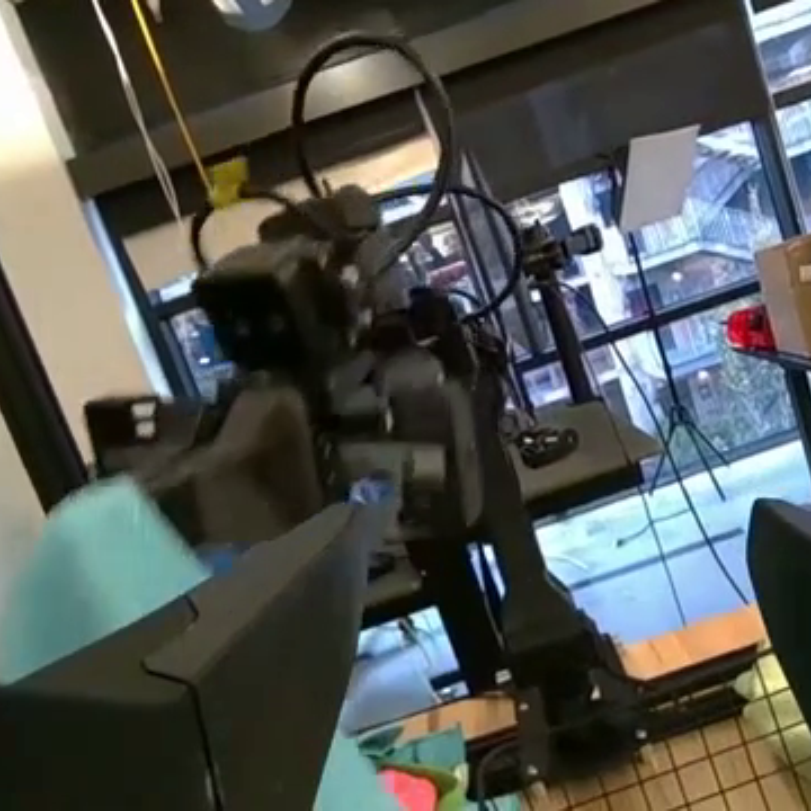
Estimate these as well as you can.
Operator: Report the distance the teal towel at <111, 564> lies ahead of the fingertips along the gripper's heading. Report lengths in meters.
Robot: 0.085 meters.
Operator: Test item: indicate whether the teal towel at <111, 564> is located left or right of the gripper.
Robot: Left.
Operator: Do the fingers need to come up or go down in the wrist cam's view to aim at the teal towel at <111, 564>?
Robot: Down.
